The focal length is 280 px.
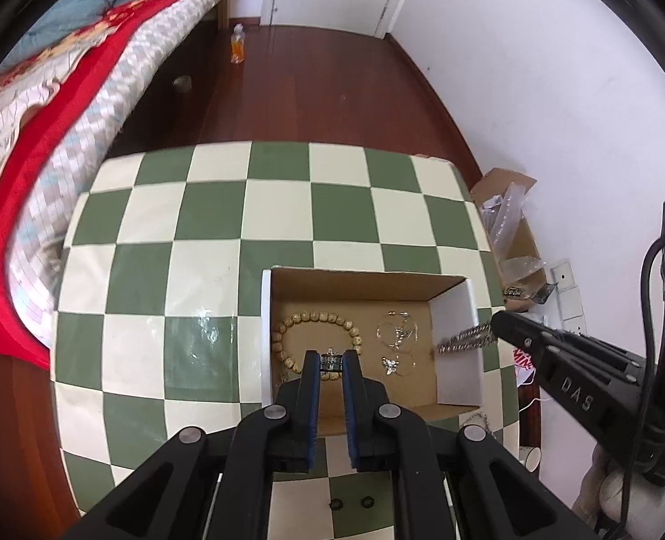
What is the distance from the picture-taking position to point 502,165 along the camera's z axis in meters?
0.891

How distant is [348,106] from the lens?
1109mm

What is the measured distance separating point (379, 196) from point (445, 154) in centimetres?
103.3

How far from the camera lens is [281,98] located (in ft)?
3.421

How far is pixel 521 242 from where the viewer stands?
2.595 feet

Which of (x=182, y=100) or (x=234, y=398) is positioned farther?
(x=182, y=100)

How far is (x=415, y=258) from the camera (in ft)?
1.044

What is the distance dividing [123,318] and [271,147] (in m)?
0.274

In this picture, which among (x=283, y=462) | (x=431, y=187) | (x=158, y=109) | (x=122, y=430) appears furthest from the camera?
(x=158, y=109)

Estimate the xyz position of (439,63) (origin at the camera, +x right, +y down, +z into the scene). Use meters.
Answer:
(0.599, -1.168, 1.137)

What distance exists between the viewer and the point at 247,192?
302 mm

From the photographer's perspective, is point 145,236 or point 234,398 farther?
point 145,236

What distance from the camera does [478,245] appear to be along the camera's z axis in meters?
0.353

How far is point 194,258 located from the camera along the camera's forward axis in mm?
260

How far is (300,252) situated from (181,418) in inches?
8.18

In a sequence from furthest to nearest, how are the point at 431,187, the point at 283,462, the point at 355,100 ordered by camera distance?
the point at 355,100 > the point at 431,187 > the point at 283,462

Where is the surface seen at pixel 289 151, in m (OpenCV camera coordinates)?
(-0.056, -0.157, 0.338)

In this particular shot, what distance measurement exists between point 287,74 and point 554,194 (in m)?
1.293

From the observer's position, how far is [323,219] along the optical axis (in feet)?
1.015

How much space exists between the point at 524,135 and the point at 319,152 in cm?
90.2

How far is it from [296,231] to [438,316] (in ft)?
0.588

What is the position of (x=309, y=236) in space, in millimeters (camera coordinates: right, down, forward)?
(-25, -36, 298)
